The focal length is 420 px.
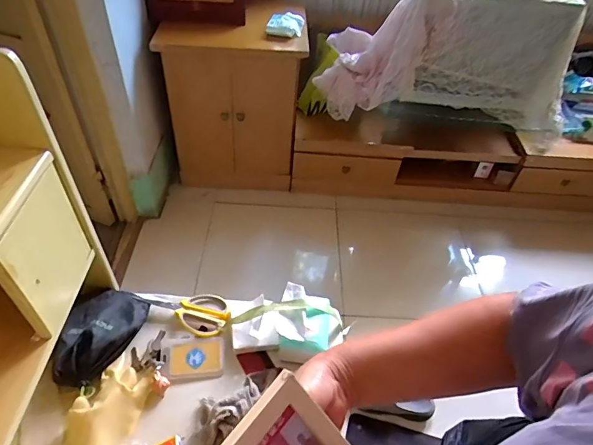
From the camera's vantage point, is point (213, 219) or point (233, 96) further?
point (213, 219)

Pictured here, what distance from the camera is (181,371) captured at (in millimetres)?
755

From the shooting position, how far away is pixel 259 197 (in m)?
2.253

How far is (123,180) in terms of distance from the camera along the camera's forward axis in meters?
1.951

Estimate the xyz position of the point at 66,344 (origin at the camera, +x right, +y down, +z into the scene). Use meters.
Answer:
(-0.402, 0.212, 0.733)

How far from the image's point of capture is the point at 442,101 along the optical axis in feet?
6.203

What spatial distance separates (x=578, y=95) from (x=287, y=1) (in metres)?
1.573

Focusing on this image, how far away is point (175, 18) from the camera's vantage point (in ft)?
6.230

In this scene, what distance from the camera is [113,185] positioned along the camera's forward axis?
1943 millimetres

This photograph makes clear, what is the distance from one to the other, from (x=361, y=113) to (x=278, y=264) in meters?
0.997

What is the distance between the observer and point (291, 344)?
0.756 meters

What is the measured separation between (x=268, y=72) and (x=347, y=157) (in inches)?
22.44

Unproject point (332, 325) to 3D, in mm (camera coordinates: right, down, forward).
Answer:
(71, 202, 823)

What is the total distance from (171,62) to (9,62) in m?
1.404

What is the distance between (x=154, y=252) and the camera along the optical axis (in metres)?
2.268

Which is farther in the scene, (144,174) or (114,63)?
(144,174)

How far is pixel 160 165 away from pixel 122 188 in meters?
0.215

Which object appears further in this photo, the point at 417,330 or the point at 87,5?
the point at 87,5

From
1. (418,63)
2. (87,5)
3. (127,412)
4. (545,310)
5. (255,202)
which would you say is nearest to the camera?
(545,310)

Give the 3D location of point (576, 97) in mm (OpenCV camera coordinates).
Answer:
(1333, -594, 2000)

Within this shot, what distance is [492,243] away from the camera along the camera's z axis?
2.271 metres

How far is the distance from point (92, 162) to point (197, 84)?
0.572m

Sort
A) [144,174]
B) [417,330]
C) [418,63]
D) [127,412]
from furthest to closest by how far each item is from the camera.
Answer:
[144,174] > [418,63] > [127,412] > [417,330]
